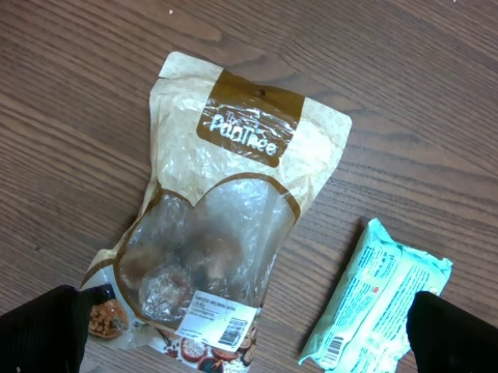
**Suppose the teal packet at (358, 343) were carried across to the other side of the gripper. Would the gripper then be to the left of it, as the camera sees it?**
No

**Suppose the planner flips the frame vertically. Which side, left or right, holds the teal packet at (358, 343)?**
Right

